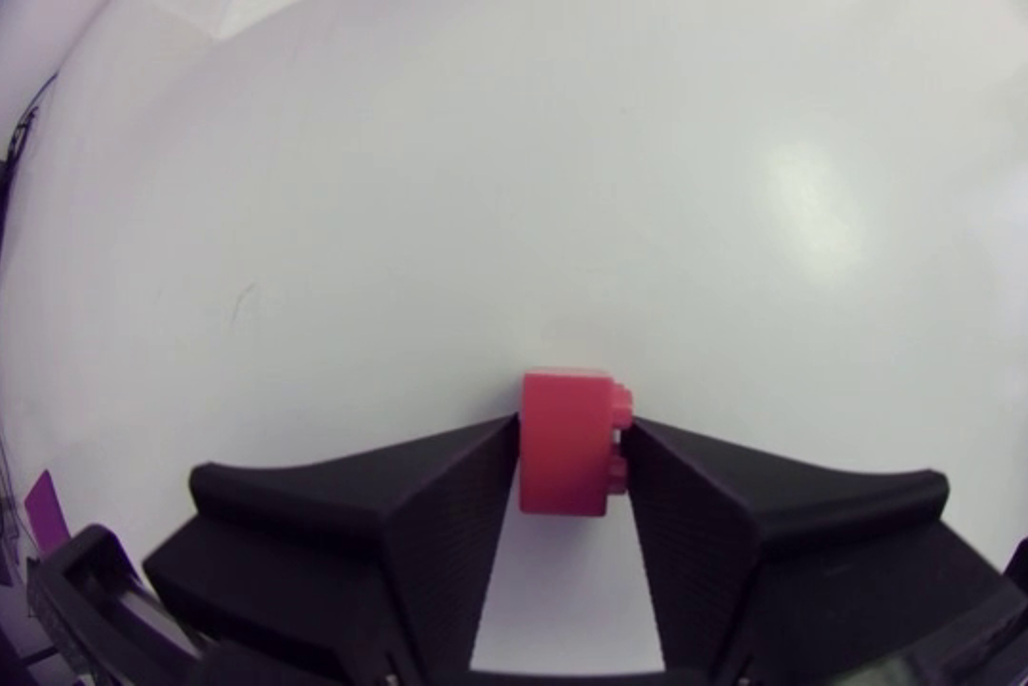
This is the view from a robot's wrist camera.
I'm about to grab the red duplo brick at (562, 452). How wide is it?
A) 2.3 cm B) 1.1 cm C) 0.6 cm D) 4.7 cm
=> A
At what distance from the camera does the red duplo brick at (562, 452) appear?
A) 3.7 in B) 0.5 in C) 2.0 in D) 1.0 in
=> A
